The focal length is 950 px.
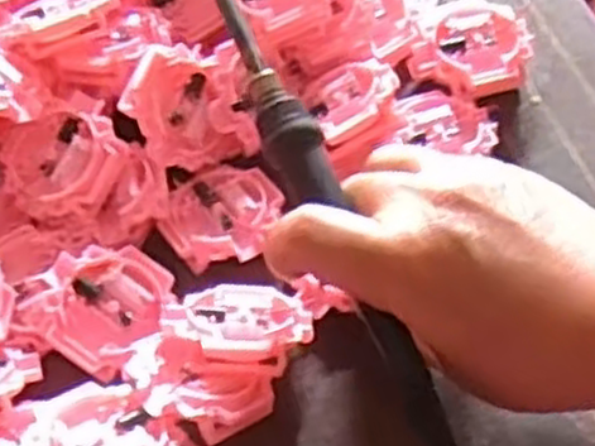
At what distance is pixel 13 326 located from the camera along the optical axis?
38.5 cm

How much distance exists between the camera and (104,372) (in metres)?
0.375

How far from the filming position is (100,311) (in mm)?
382

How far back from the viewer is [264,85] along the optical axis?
0.364 meters

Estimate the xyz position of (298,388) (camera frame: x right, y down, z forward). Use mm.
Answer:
(1, 65, 367)

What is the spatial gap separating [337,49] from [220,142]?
0.072 m

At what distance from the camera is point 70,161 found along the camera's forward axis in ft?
1.341

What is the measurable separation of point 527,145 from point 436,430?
0.596ft

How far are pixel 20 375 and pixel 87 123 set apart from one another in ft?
0.367

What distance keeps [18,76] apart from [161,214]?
88 millimetres

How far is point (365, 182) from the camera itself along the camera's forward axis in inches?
13.55

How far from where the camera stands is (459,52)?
0.454m

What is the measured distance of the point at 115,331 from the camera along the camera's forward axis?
0.380m

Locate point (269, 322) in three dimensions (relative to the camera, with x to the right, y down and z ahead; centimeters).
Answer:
(-1.1, 3.9, 36.7)

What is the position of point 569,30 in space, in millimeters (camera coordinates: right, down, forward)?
(141, -98, 497)

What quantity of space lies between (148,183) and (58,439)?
13.1 centimetres

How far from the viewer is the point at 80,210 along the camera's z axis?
0.407 m
